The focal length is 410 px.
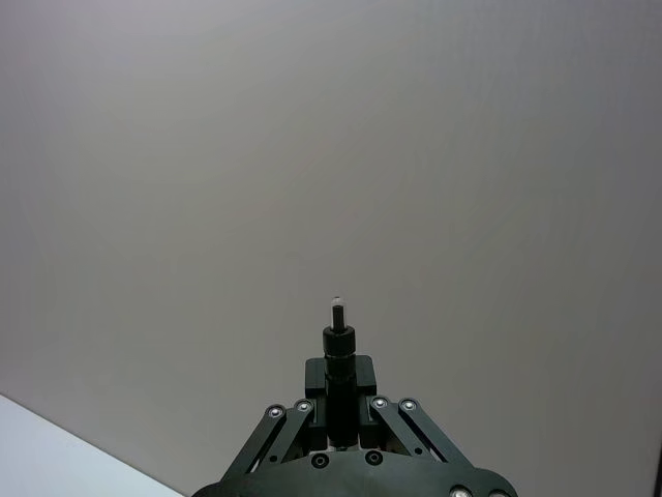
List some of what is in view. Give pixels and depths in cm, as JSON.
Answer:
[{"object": "dark pen", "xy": [338, 347], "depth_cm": 13.2}]

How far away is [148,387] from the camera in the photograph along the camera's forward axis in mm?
505

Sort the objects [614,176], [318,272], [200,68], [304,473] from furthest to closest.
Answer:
1. [200,68]
2. [318,272]
3. [614,176]
4. [304,473]

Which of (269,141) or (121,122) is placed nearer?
(269,141)

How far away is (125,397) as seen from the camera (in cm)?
52.8

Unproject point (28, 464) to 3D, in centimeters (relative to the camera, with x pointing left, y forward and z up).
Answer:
(38.8, 52.4, -27.9)

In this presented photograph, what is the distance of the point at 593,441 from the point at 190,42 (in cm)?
48.5

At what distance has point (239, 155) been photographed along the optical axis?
39.7cm

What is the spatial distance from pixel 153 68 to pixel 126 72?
4.4 centimetres

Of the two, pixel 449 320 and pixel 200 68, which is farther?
pixel 200 68

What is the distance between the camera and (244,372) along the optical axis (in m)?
0.425

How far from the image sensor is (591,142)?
256 mm

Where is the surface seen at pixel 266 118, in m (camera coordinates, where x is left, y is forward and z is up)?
(0.057, 0.378, 0.121)

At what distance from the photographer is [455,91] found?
0.962 feet

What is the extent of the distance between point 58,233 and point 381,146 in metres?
0.475

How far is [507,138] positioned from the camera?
0.280 m

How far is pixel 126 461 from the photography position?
543 millimetres

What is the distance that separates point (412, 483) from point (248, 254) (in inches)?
12.95
